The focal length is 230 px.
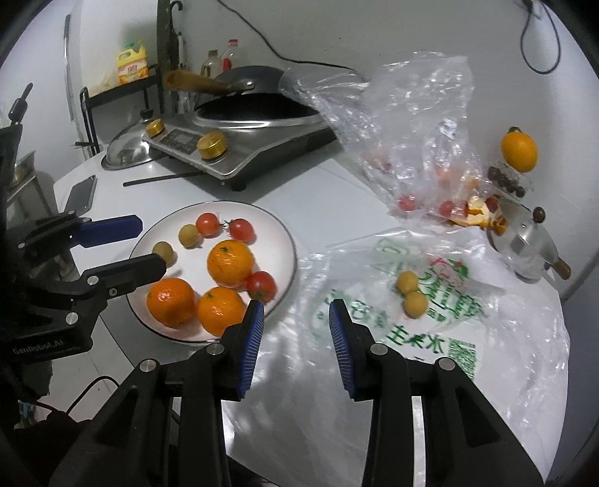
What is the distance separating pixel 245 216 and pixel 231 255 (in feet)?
0.27

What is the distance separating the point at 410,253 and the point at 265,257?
0.15 meters

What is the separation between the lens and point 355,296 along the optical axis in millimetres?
225

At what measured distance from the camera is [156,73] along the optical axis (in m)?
0.66

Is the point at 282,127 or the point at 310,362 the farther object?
the point at 282,127

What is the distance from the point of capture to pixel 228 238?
0.860 feet

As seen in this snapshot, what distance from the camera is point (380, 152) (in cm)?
33.9

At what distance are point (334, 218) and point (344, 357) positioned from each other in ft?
0.81

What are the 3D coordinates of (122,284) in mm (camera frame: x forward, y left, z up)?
(96, 93, -22)

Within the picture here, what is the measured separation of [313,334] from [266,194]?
22.5cm

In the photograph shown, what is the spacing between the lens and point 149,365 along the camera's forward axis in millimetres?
63

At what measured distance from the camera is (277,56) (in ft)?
1.80

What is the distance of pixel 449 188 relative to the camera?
0.957 ft

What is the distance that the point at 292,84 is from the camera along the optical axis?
377mm

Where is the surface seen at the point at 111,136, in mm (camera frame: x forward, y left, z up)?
(769, 914, 535)

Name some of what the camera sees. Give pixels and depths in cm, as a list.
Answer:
- printed plastic bag (431,337): 19.2 cm
- plate (285,240): 23.5 cm

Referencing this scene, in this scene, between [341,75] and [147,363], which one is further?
[341,75]

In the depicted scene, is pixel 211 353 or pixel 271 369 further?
pixel 271 369
